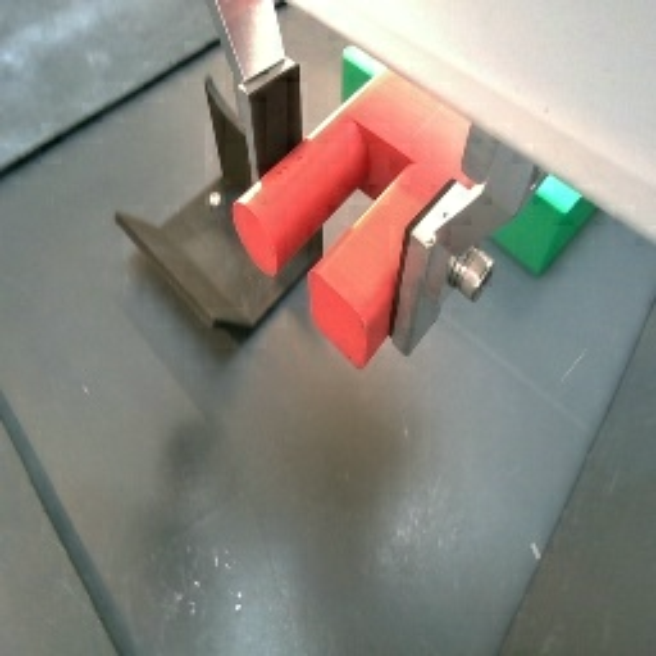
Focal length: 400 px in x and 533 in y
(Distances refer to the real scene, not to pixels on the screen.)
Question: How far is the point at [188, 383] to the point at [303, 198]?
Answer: 16.8 centimeters

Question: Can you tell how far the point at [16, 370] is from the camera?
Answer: 28.5 centimeters

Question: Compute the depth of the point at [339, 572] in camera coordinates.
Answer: 21.7 centimeters

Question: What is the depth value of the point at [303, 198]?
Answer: 14.5 centimeters

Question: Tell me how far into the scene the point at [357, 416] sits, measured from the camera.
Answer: 26.0 centimeters

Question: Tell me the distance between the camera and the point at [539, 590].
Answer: 19.9 centimeters

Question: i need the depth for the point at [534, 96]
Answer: 6.5 centimeters

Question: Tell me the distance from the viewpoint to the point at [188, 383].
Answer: 27.5 centimeters

